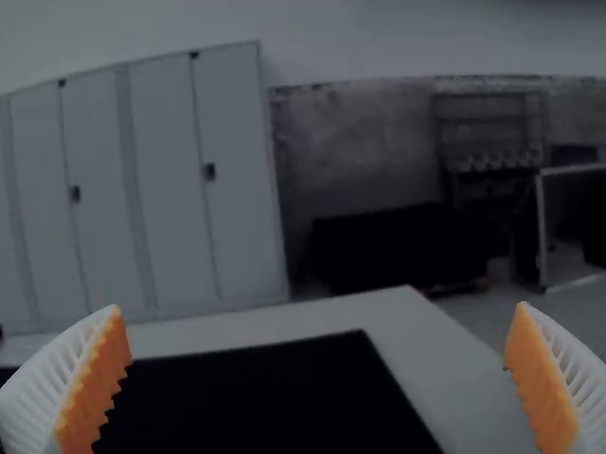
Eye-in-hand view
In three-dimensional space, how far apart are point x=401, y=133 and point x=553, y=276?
167 centimeters
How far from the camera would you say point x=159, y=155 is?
341 centimeters
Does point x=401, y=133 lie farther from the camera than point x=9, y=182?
yes
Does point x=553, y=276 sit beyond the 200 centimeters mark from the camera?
yes
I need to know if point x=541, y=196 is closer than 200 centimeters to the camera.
no
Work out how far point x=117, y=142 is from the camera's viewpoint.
335 centimeters
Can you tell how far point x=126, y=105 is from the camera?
330 centimeters
